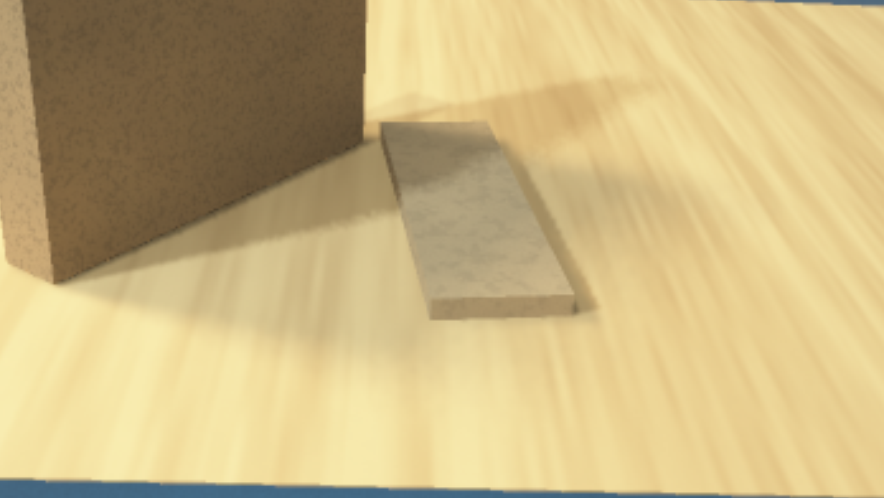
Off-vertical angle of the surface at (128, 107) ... 0 degrees
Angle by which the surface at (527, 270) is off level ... 0 degrees
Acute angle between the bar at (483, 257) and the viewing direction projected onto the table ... 10 degrees
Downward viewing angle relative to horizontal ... 27 degrees
